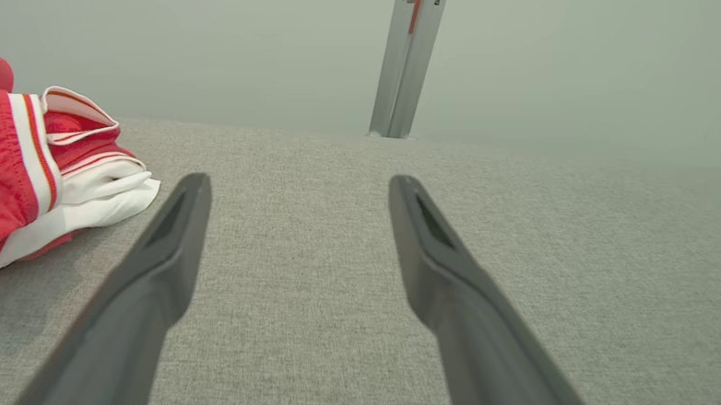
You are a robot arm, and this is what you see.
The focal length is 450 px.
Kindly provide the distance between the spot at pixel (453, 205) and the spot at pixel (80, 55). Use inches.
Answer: 25.2in.
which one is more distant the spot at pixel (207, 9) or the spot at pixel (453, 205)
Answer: The spot at pixel (207, 9).
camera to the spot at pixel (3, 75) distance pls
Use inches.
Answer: 8.8in.
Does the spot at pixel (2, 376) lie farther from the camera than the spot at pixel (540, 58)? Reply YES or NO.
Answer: NO.
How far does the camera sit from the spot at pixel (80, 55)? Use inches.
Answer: 25.8in.
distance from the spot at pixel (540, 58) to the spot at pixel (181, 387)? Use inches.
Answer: 30.2in.
